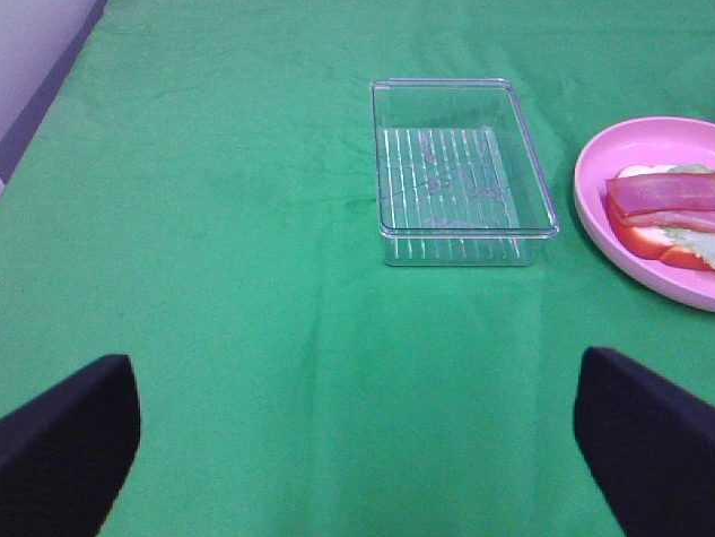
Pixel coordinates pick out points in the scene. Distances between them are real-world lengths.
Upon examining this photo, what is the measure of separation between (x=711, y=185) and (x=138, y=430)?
0.497 meters

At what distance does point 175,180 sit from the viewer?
19.57 inches

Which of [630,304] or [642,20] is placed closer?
[630,304]

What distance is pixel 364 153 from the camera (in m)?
0.527

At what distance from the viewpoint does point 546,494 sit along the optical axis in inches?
13.65

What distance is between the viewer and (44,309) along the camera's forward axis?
1.358ft

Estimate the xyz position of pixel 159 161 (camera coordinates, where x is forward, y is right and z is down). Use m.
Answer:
(0.511, -0.182, -0.099)

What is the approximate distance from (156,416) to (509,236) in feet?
0.903

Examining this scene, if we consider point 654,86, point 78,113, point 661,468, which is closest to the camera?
point 661,468

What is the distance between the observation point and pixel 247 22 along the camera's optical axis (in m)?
0.660

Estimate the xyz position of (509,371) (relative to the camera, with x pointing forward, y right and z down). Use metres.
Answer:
(0.395, 0.106, 0.072)

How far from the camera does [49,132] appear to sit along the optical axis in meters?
0.530

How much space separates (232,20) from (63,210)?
0.326 metres

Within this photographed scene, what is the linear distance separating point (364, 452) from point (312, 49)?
1.507ft

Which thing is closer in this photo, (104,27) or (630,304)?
(630,304)

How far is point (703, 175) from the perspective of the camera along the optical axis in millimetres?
474

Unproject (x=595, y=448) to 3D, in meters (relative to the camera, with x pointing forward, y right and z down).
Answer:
(0.115, 0.048, 0.036)

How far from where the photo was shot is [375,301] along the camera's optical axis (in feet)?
1.398

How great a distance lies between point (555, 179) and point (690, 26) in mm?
355

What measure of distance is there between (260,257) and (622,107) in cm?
40.8

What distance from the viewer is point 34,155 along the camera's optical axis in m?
0.510

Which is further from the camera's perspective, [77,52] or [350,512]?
[77,52]

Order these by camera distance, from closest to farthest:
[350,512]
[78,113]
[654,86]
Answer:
[350,512], [78,113], [654,86]
